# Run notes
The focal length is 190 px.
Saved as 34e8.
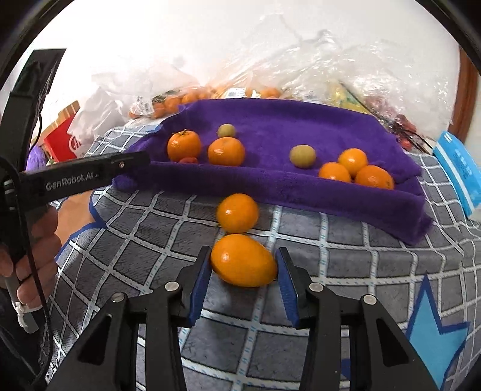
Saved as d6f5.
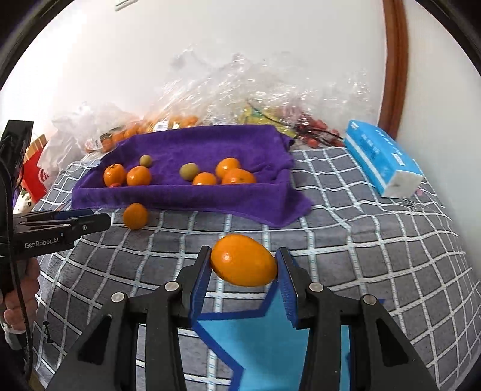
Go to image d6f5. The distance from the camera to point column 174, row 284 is 7.5 cm.
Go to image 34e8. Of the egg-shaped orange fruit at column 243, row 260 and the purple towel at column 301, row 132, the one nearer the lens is the egg-shaped orange fruit.
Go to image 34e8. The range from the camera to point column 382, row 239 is 13.2 cm.
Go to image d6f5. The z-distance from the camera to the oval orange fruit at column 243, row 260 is 10.0 cm.
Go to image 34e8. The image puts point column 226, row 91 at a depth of 35.3 cm.
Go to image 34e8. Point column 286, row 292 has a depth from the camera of 8.4 cm.
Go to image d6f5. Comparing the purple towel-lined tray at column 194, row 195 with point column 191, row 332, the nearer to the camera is point column 191, row 332.
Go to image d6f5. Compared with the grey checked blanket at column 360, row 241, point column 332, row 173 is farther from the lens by 10.9 cm.
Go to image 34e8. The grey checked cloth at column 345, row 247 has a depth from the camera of 13.4 cm.
